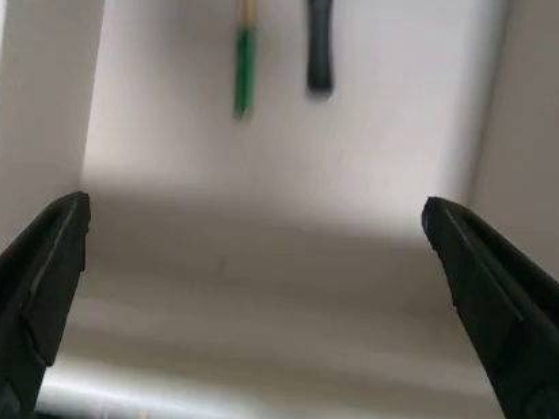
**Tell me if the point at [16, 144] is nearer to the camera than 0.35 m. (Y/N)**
Y

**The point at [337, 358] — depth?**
Looks like 0.280 m.

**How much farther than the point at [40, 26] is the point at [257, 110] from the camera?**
The point at [257, 110] is farther by 0.124 m.

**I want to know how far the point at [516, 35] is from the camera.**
Estimated at 0.355 m.

